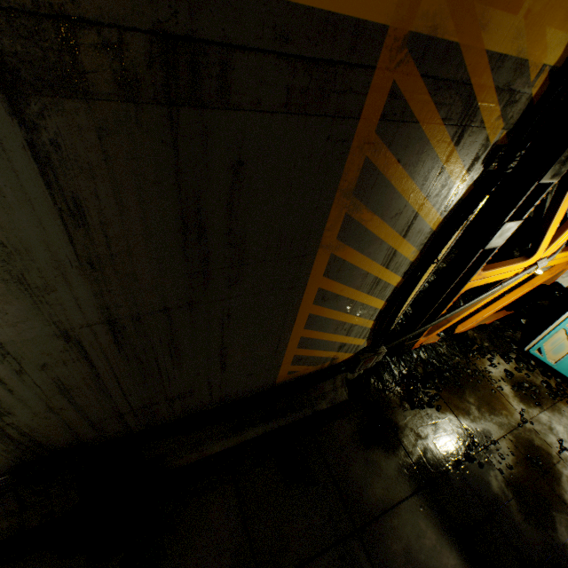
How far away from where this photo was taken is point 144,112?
145 centimetres

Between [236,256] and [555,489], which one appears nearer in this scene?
[236,256]

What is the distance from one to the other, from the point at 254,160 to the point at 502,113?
7.46 feet

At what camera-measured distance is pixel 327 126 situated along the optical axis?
190 centimetres

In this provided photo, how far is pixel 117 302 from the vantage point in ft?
7.29

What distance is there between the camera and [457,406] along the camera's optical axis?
237 inches

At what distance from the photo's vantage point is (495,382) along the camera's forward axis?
6.59 m

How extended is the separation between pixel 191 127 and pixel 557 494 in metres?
7.97

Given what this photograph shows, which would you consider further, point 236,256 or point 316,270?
point 316,270

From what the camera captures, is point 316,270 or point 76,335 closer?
point 76,335

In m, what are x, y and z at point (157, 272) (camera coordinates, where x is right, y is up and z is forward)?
(-0.97, 0.09, 2.18)

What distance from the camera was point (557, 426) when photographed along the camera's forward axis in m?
6.07

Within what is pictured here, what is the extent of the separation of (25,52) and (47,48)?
0.28ft

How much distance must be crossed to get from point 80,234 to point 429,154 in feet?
8.99

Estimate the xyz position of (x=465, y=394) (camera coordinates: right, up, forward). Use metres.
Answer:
(3.99, -2.43, 6.25)

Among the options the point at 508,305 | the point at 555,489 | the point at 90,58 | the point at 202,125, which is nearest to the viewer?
the point at 90,58

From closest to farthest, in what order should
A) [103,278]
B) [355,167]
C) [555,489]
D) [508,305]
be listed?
1. [103,278]
2. [355,167]
3. [555,489]
4. [508,305]

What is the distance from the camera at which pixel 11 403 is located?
254 centimetres

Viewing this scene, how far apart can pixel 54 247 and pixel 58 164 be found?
537mm

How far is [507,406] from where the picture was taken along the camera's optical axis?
6.20 metres

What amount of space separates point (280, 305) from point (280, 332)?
54 centimetres

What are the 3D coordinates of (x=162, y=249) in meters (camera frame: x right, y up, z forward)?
(-0.88, 0.25, 2.05)

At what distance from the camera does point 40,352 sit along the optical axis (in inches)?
89.2
